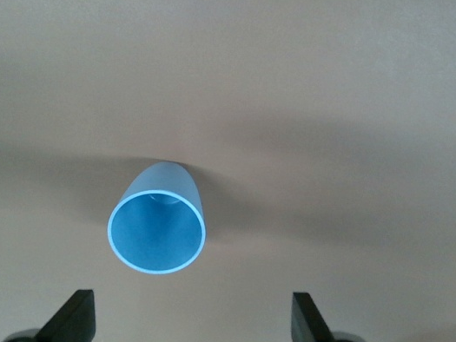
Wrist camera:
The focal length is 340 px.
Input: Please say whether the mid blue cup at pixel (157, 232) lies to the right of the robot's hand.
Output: no
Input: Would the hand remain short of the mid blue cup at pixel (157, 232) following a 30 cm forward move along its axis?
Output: no
